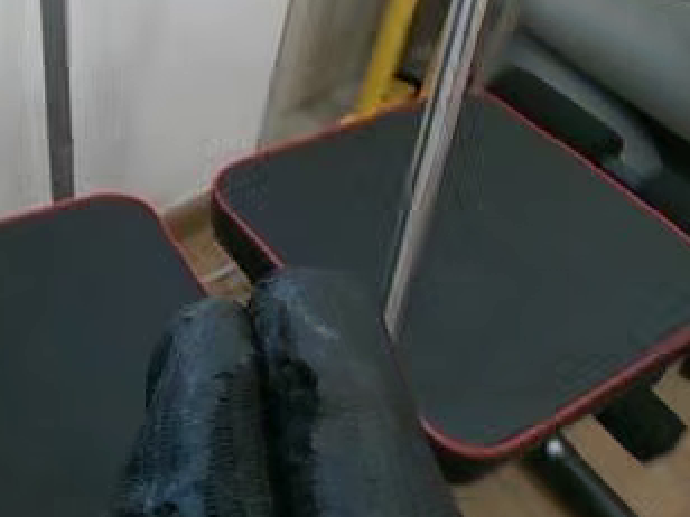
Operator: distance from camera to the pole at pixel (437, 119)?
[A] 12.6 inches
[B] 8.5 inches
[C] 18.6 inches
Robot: [C]
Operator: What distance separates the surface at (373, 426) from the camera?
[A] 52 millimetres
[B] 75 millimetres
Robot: [B]
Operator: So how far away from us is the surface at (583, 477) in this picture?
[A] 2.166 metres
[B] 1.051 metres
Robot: [B]
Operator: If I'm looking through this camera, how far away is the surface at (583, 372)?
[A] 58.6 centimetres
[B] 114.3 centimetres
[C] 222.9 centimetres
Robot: [A]
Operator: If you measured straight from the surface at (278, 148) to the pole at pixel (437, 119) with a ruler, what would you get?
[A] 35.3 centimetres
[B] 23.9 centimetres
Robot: [B]
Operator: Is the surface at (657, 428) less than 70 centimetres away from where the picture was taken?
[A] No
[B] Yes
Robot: [A]
